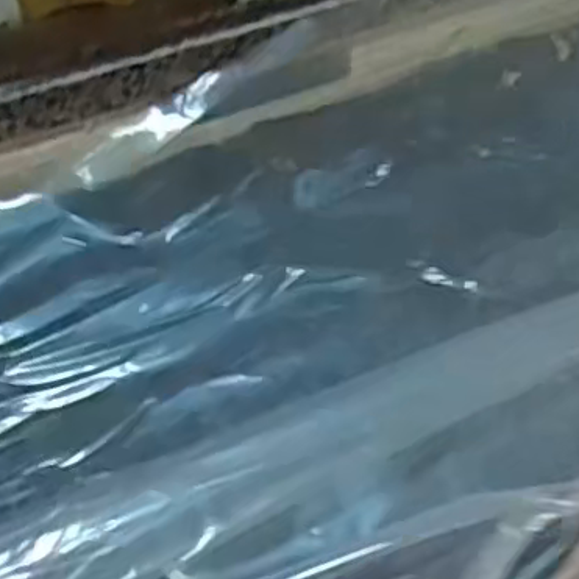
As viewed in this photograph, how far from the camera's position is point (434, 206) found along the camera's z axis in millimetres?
385

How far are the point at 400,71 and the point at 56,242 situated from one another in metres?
0.178

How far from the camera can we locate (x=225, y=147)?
39.3 cm

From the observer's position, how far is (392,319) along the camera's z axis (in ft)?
1.152

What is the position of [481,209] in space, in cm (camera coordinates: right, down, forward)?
(7.8, -3.2, 38.6)

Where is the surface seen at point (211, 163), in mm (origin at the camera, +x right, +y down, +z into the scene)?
(-32, -52, 386)

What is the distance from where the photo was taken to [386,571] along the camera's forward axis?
0.895 feet

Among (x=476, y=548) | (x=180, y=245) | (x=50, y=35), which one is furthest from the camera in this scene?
(x=50, y=35)

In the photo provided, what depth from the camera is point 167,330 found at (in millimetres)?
342

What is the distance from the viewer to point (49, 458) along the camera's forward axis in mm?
313

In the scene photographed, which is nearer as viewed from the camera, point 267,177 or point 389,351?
point 389,351

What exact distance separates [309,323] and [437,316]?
0.159ft

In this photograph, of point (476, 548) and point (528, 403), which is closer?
point (476, 548)

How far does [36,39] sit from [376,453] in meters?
0.226

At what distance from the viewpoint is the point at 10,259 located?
1.134 ft

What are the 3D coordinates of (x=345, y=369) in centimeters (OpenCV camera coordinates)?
(2.0, 2.9, 33.9)

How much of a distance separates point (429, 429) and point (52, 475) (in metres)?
0.132

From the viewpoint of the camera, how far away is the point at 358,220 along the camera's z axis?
37.7 centimetres

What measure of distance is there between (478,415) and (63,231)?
16.9 centimetres

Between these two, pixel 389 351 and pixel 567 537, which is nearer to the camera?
pixel 567 537

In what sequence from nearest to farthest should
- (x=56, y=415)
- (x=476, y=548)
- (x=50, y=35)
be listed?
(x=476, y=548) < (x=56, y=415) < (x=50, y=35)

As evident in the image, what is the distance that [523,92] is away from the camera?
0.420m

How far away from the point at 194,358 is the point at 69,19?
0.550 feet
